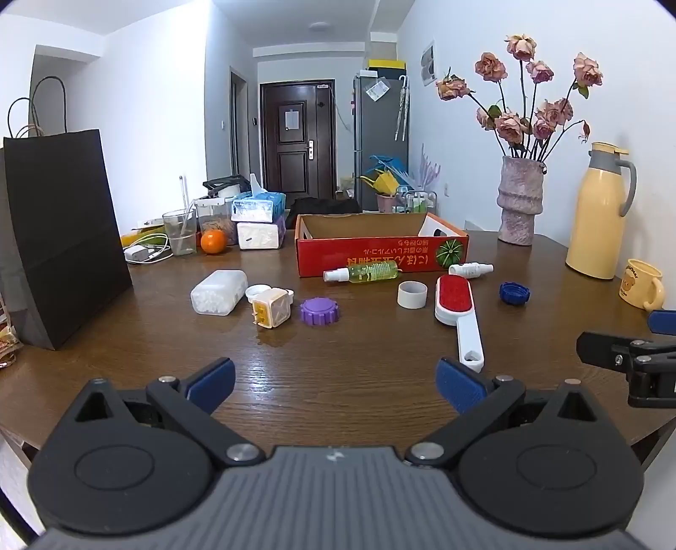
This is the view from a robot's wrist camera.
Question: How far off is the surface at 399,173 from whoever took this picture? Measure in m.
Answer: Estimated at 2.63 m.

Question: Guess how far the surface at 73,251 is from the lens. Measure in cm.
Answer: The camera is 39 cm from the surface at 73,251.

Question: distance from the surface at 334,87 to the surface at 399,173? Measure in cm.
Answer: approx 265 cm

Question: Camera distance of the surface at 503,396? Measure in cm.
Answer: The depth is 8 cm.

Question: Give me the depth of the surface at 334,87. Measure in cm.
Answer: 422 cm or so.

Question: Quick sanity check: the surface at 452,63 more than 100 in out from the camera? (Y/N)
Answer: N

